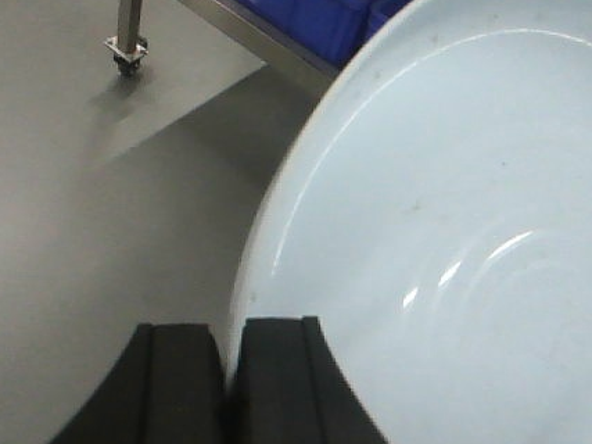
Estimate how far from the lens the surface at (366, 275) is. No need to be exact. ~16 cm
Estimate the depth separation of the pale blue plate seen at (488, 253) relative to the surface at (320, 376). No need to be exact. ~7 cm
